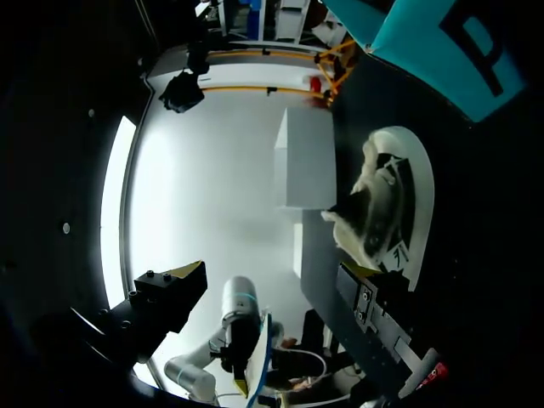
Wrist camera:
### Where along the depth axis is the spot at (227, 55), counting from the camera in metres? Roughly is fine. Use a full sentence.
From the lens, the spot at (227, 55) is about 1.6 m away.

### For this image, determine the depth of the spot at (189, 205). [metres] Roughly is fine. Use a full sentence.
The distance between the camera and the spot at (189, 205) comes out to 1.6 m.

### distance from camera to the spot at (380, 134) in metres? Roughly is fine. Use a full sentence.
The estimated depth of the spot at (380, 134) from the camera is 0.2 m.

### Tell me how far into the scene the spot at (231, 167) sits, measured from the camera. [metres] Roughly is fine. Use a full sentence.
The distance between the camera and the spot at (231, 167) comes out to 1.7 m.

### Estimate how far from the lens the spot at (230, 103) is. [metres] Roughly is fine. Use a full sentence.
Looking through the camera, the spot at (230, 103) is about 1.8 m away.

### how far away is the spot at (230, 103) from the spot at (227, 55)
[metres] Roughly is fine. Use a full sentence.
The Euclidean distance from the spot at (227, 55) to the spot at (230, 103) measures 0.6 m.

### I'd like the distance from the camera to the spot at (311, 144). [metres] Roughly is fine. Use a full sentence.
The spot at (311, 144) lies at roughly 0.5 m from the camera.

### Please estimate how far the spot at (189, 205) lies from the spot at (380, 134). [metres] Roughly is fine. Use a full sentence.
The distance from the spot at (189, 205) to the spot at (380, 134) is 1.7 m.

